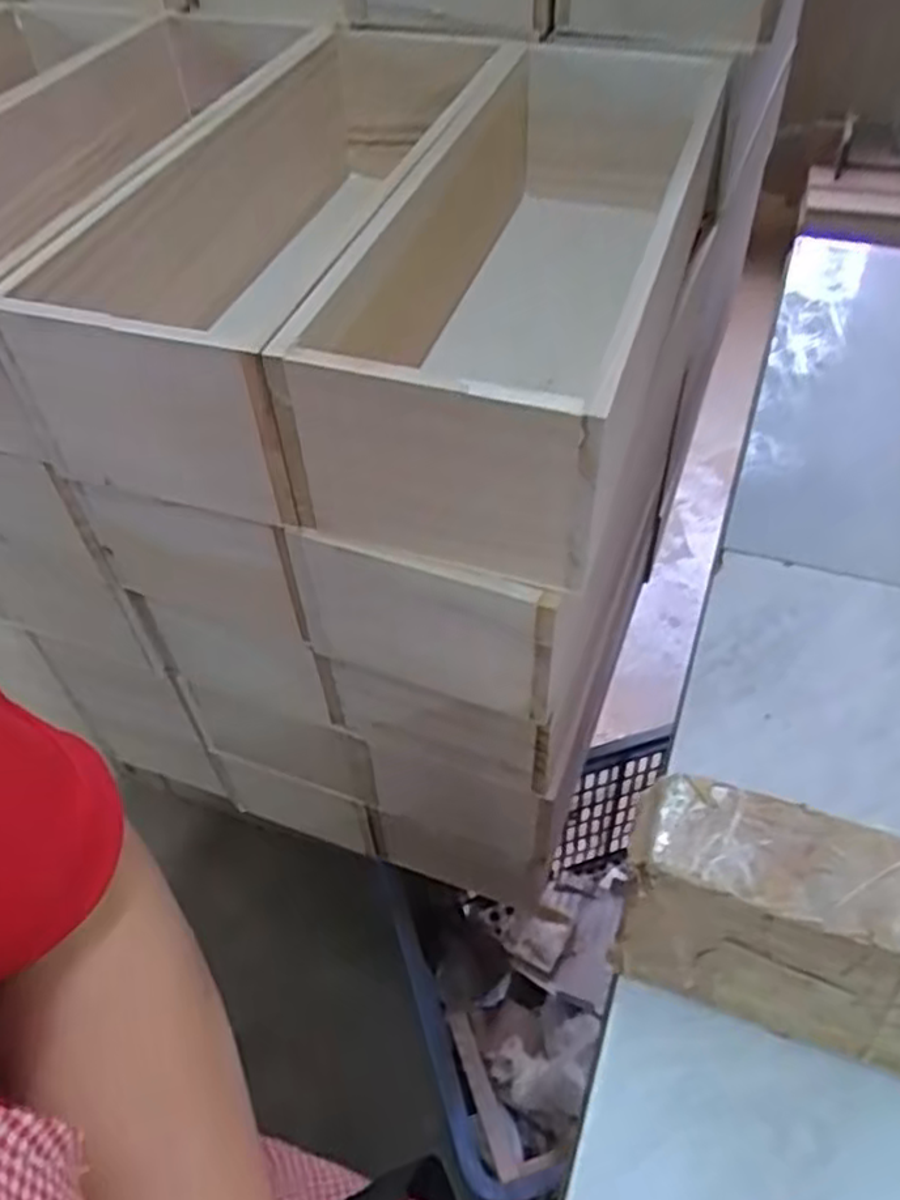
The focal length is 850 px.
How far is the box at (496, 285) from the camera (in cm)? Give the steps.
Edges: (561, 49), (400, 552)
Physical span ≈ 26.3 cm
Span in pixels = sqrt((561 - 400)^2 + (552 - 49)^2) = 528 px
Distance = focal length * physical span / span in pixels = 850 * 26.3 / 528 = 42.3 cm
